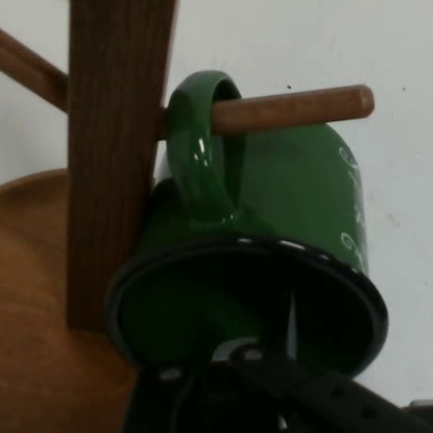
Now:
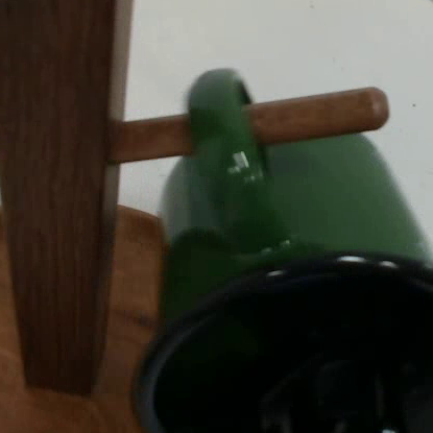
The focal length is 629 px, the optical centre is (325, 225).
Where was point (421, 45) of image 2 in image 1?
[412, 32]
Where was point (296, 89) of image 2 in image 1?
[296, 71]
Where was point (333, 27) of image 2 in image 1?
[331, 13]
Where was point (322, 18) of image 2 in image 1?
[321, 4]
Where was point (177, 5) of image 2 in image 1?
out of view
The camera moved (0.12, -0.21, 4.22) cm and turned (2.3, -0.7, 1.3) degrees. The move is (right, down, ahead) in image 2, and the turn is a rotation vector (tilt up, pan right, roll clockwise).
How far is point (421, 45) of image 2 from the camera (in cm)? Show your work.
Match in image 1: (412, 32)
Lens distortion: small
Without the rotation = (412, 32) rotated by (-2.3, 0.7, -1.3) degrees = (415, 57)
Parallax in y = 57 - 45 = 12 px
Pixels from centre = 57 - 225 = -168 px
Depth = (focal length * move down - pixels from centre * move ahead) / parallax = (629 * (-0.21) - (-168) * 4.22) / 12 = (-132.09 - (-708.96)) / 12 = 576.87 / 12 = 48.1 cm
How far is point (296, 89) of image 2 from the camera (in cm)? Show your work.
Match in image 1: (296, 71)
Lens distortion: small
Without the rotation = (296, 71) rotated by (-2.3, 0.7, -1.3) degrees = (301, 98)
Parallax in y = 98 - 89 = 9 px, too small to triangulate
Depth ≈ 40.3 cm
